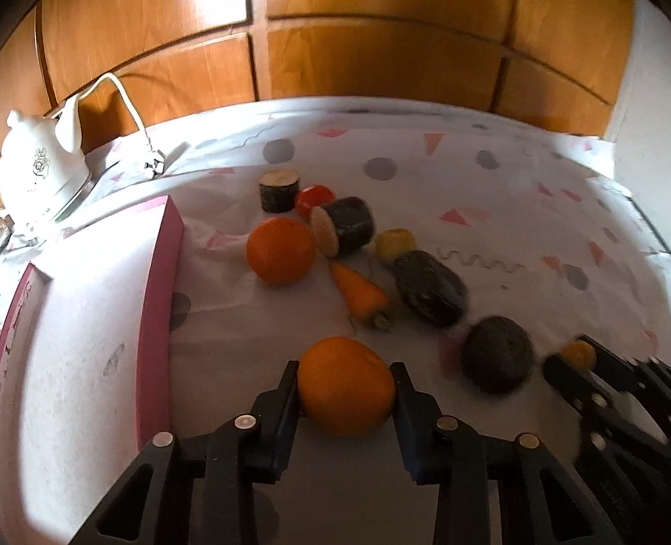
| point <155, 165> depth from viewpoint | 26.4 cm |
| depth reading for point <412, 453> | 6.5 cm |
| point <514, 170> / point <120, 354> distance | 40.8 cm |
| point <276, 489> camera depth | 8.9 cm |
